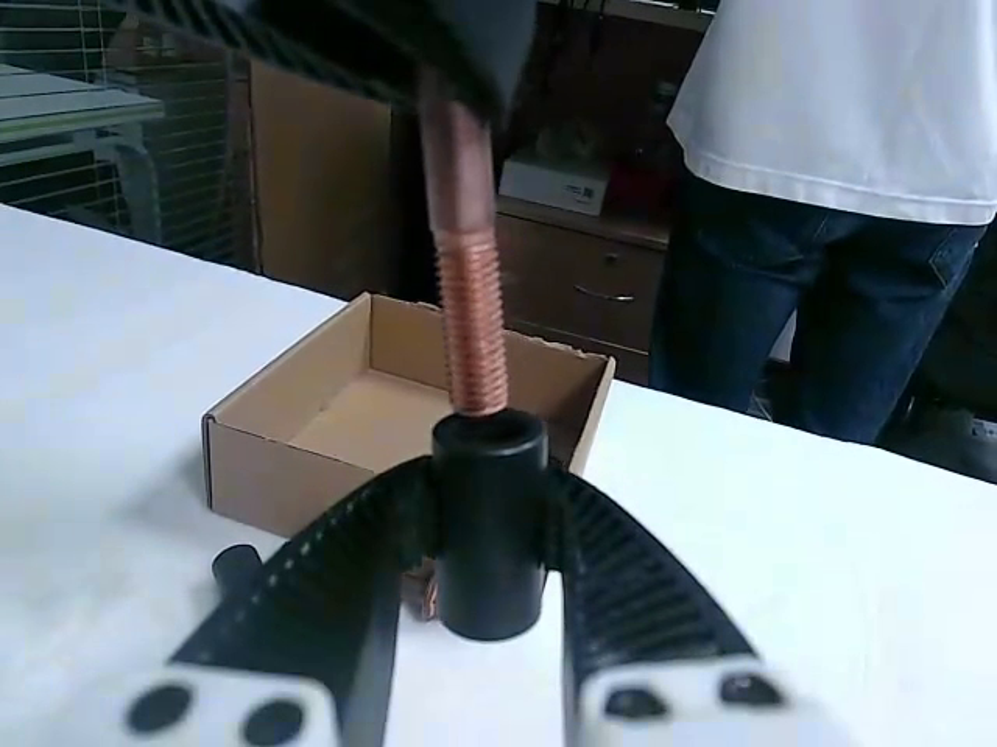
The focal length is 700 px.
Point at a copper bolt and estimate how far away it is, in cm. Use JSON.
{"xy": [455, 136], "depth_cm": 10.6}
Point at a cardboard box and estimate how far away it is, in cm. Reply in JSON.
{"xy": [348, 405], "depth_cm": 40.0}
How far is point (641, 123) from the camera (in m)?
1.29
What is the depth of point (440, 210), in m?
0.11
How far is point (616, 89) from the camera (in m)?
1.27
